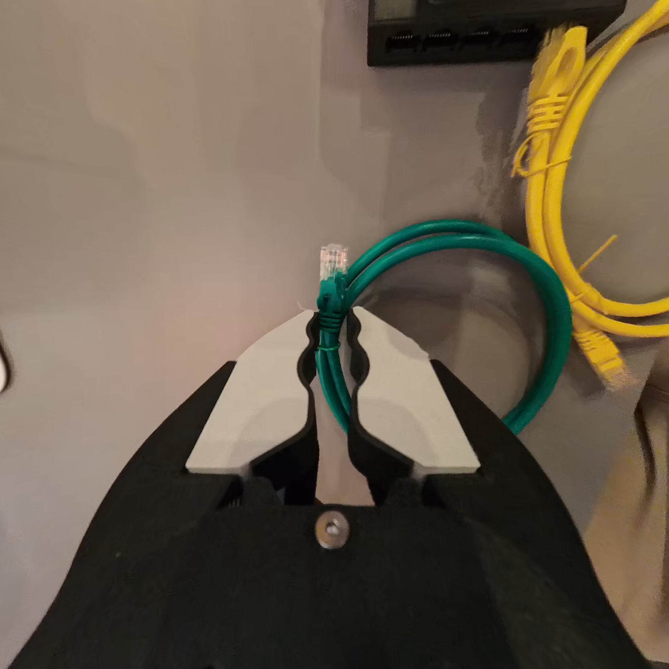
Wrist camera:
The camera's distance to point (554, 476) is greater than its distance to point (452, 285) by 3.1 centimetres.
The Euclidean distance from point (645, 304) to point (554, 476) measures 11.8 centimetres.
Between point (645, 304) and point (545, 404), the more distant from the lens is point (545, 404).
The camera sees point (26, 38) at a depth of 13.4 centimetres.
The distance from the camera to point (145, 475) comes out to 6.1 centimetres.
Point (659, 246) is at a depth of 13.6 centimetres.
distance from point (145, 475) to point (26, 38) is roughly 21.4 centimetres
